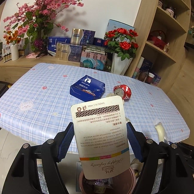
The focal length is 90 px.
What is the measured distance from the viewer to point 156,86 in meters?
0.863

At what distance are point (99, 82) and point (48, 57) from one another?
2.455 ft

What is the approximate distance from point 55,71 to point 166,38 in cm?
120.2

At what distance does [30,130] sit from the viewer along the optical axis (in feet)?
0.745

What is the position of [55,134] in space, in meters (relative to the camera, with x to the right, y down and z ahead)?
(-0.129, 0.115, 0.245)

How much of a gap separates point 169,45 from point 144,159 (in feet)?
3.773

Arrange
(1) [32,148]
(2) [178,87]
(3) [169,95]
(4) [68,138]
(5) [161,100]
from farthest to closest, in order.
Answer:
(3) [169,95] → (2) [178,87] → (5) [161,100] → (4) [68,138] → (1) [32,148]

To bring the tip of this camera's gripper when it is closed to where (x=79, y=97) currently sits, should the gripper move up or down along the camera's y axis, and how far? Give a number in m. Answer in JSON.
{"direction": "up", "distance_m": 0.036}

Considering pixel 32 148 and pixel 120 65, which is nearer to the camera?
pixel 32 148

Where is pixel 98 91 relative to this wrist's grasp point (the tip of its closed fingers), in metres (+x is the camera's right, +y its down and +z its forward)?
(0.003, -0.066, 0.316)

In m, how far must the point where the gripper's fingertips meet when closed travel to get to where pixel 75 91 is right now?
0.280

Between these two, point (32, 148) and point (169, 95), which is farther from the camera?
point (169, 95)

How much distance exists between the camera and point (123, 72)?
0.758m

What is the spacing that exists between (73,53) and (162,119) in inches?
34.14

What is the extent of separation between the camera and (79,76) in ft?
1.836

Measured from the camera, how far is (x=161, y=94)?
690 mm

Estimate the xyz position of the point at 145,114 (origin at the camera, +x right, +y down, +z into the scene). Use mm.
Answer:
(245, 86, 416)

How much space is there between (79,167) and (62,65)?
769 mm

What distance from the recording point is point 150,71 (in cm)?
94.8

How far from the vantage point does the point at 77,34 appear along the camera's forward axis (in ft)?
2.237

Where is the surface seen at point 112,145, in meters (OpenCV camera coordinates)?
(0.019, 0.058, 0.099)

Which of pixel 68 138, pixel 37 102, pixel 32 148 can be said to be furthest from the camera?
pixel 37 102

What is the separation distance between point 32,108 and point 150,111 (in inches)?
22.47

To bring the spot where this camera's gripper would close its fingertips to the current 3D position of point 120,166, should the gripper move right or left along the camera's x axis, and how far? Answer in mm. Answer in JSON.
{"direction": "right", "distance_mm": 26}

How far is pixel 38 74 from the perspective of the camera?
1.575 ft

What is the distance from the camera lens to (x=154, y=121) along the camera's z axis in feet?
1.271

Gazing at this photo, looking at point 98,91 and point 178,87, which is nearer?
point 98,91
